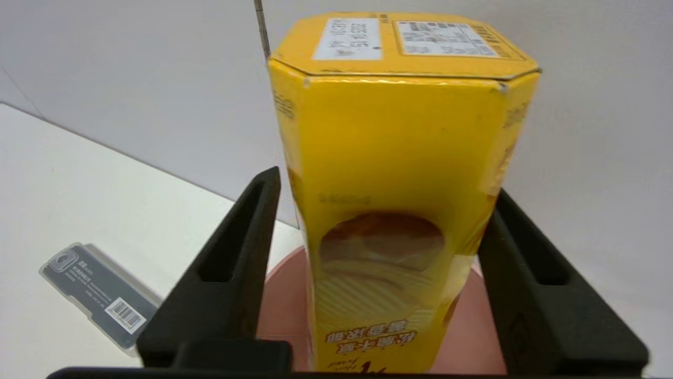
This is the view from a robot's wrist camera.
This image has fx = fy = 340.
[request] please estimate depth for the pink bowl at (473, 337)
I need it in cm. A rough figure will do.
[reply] About 21 centimeters from the camera.
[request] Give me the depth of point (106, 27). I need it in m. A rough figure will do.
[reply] Its depth is about 0.26 meters.
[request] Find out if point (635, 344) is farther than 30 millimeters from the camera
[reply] yes
